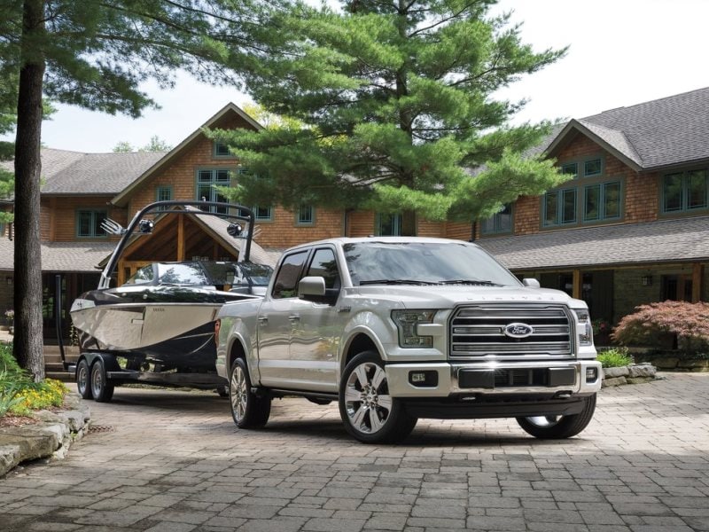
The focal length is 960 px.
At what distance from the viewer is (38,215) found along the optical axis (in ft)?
45.0

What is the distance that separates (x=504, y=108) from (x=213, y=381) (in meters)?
13.0

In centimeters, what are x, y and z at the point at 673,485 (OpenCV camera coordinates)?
(223, 153, 672)

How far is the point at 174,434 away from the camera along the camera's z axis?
10625mm

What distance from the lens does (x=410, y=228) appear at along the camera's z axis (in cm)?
2341

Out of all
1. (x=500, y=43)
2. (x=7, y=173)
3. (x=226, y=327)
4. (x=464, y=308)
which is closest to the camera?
(x=464, y=308)

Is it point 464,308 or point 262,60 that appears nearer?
point 464,308

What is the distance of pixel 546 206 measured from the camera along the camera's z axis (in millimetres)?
32219

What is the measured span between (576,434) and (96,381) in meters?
8.88

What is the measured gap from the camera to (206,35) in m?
14.1

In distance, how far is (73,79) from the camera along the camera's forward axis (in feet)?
50.6

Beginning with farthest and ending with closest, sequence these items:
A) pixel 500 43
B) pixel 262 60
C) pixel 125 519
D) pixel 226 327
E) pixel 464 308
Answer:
pixel 500 43, pixel 262 60, pixel 226 327, pixel 464 308, pixel 125 519

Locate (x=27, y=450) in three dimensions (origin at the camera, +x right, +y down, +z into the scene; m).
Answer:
(-2.59, 1.47, 7.62)

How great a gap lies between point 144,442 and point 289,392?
5.34 feet

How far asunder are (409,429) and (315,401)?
2.27 metres

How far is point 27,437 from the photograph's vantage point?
7.80 metres

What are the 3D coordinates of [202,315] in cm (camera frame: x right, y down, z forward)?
(-215, 70, 1362)

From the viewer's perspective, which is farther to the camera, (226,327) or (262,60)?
(262,60)

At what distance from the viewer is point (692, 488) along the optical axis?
657 centimetres

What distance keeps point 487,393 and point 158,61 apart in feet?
28.0

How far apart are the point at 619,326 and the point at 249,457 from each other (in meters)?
16.6

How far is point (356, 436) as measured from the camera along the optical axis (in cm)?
908

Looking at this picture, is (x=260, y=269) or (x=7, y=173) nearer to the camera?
(x=260, y=269)
